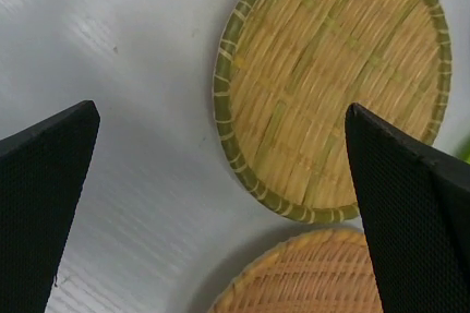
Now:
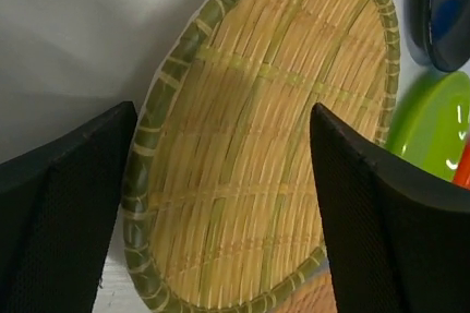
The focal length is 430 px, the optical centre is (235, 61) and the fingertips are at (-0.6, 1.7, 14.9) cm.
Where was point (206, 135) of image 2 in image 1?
[280, 44]
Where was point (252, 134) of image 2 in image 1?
[315, 69]
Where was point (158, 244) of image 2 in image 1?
[235, 97]
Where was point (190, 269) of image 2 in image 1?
[251, 137]
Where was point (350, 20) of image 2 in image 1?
[404, 12]
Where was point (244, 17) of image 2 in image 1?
out of view
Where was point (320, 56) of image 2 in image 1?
[376, 33]
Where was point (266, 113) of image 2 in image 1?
[328, 59]
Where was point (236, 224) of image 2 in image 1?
[292, 133]
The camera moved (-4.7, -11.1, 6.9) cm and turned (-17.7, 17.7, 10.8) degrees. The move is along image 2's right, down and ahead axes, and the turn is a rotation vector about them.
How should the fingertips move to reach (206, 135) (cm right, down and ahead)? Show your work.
Match in image 1: (280, 44)
Lens distortion: small
Corrected for the turn = (280, 44) rotated by (17.7, -17.7, -10.8) degrees = (126, -93)
Disparity in y = -93 - 135 = -228 px
Pixels from centre = -93 - 61 = -154 px
Depth = (focal length × move down - pixels from centre × move ahead) / disparity = (430 × (-11.1) - (-154) × 6.9) / (-228) = (-4773 - (-1062.6)) / (-228) = -3710.4 / (-228) = 16.3 cm
Right of the camera = (x - centre x) × depth / focal length = (206 - 235) × 16.3 / 430 = -1.1 cm
Down from the camera = (y - centre y) × depth / focal length = (135 - 61) × 16.3 / 430 = 2.8 cm
From the fingertips = (right, down, depth) - fingertips = (-1.1, 2.8, 16.3) - (-0.6, 1.7, 14.9) = (-0.5, 1.1, 1.4) cm
Would the fingertips close on that exact spot? maybe
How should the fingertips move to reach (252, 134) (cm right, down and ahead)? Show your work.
Match in image 1: (315, 69)
Lens distortion: small
Corrected for the turn = (315, 69) rotated by (17.7, -17.7, -10.8) degrees = (168, -70)
Disparity in y = -70 - 134 = -204 px
Pixels from centre = -70 - 61 = -131 px
Depth = (focal length × move down - pixels from centre × move ahead) / disparity = (430 × (-11.1) - (-131) × 6.9) / (-204) = (-4773 - (-903.9)) / (-204) = -3869.1 / (-204) = 19.0 cm
Right of the camera = (x - centre x) × depth / focal length = (252 - 235) × 19.0 / 430 = 0.8 cm
Down from the camera = (y - centre y) × depth / focal length = (134 - 61) × 19.0 / 430 = 3.2 cm
From the fingertips = (right, down, depth) - fingertips = (0.8, 3.2, 19.0) - (-0.6, 1.7, 14.9) = (1.4, 1.5, 4.1) cm
Would the fingertips close on that exact spot? no
